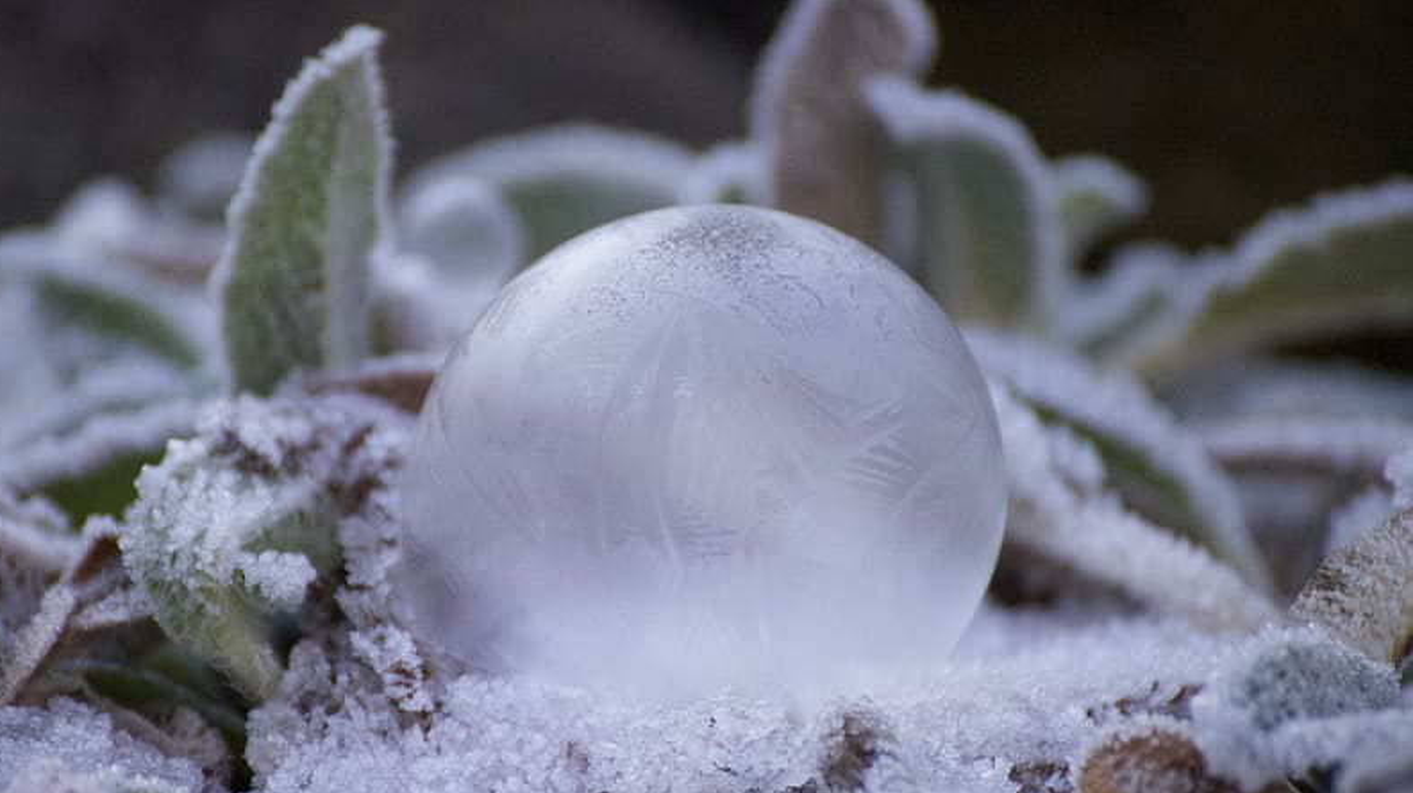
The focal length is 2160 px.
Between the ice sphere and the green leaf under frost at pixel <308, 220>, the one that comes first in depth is the ice sphere.
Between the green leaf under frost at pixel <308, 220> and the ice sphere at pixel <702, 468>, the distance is 75 millimeters.
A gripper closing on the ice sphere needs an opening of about 60 millimeters.
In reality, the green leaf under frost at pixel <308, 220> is 18 millimeters wide.
